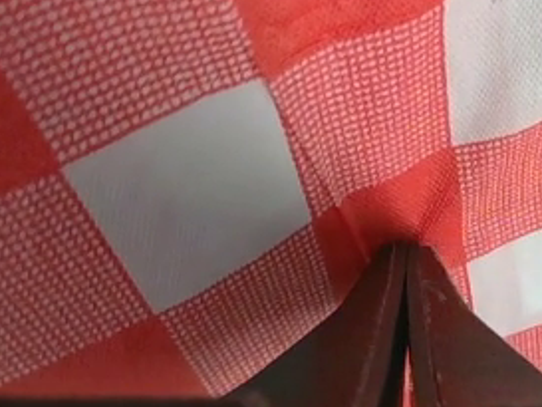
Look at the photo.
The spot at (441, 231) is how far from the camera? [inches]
5.8 in.

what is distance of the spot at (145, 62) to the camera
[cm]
10.4 cm.

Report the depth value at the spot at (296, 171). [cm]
12.4 cm.

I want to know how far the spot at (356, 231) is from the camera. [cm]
13.7 cm.

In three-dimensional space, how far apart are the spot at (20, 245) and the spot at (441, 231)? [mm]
73 mm.

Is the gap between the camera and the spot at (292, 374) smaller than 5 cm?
No.

